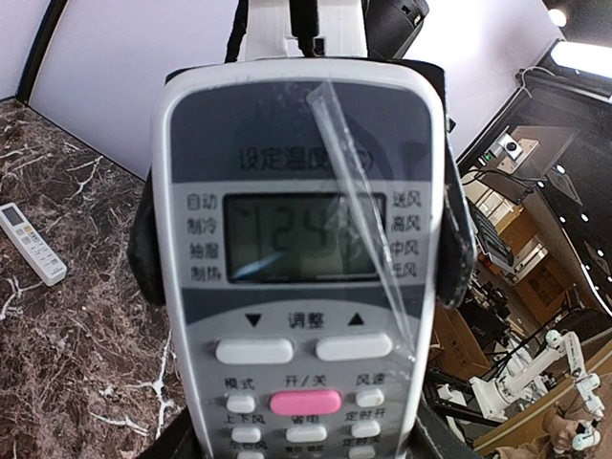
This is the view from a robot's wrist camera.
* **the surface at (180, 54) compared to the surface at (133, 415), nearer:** the surface at (133, 415)
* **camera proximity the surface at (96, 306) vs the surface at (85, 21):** the surface at (96, 306)
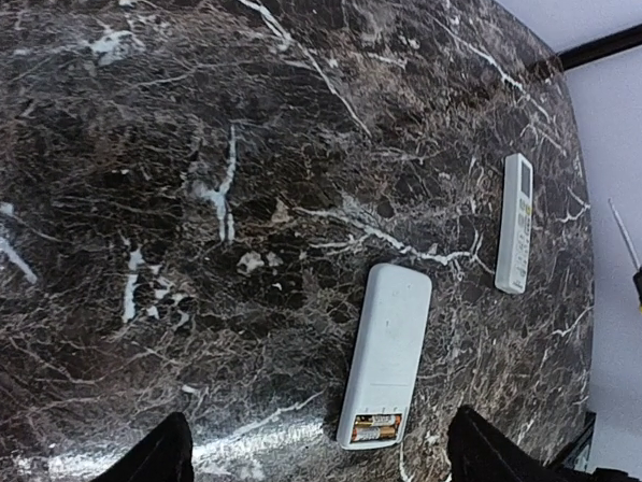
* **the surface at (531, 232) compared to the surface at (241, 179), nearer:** the surface at (241, 179)
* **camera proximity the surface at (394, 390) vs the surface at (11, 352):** the surface at (11, 352)
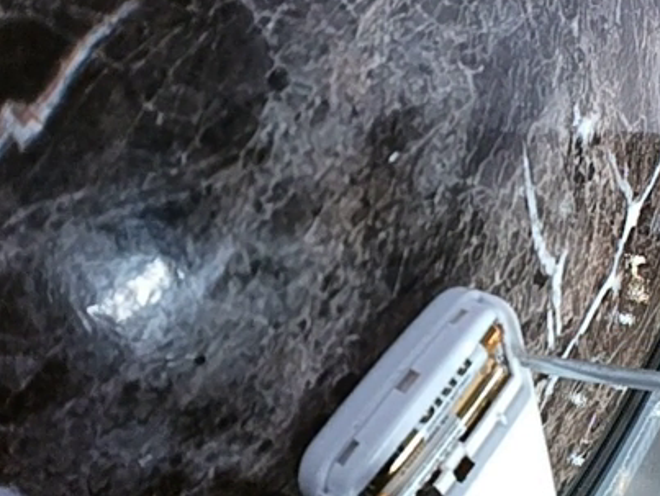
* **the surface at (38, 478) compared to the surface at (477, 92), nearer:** the surface at (38, 478)
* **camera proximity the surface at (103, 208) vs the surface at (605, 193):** the surface at (103, 208)
